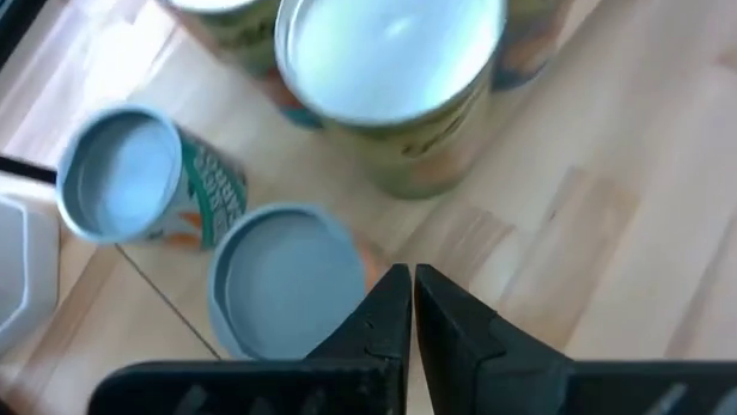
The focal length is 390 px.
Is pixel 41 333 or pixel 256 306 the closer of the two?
pixel 256 306

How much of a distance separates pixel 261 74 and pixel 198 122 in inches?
6.13

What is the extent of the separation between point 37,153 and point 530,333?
412mm

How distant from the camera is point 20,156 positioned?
13.25 inches

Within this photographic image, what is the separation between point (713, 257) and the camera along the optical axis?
0.220 m

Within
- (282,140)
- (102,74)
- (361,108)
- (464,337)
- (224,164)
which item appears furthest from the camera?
(102,74)

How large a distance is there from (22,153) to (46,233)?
3.79 inches

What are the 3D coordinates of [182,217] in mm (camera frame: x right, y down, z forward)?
(-88, 5, 185)

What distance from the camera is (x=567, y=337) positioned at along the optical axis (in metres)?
0.228

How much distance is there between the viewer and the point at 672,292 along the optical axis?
0.221 m

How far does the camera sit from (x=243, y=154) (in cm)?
29.4

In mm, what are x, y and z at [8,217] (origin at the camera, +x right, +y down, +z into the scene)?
(-243, 7, 265)

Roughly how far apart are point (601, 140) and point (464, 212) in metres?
0.098

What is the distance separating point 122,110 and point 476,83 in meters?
0.165

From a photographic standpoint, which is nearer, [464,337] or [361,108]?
[464,337]

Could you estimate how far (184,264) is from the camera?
287mm

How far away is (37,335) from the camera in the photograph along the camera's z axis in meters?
0.301

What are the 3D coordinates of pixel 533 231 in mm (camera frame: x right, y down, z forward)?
(104, 15, 243)

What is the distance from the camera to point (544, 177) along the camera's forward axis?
248mm

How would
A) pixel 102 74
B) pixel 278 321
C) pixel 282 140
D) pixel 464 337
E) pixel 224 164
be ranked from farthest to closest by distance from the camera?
pixel 102 74 > pixel 282 140 > pixel 224 164 > pixel 278 321 > pixel 464 337

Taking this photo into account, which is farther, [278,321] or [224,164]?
[224,164]

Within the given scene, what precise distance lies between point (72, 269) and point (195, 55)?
0.642ft

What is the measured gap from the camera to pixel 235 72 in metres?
0.308
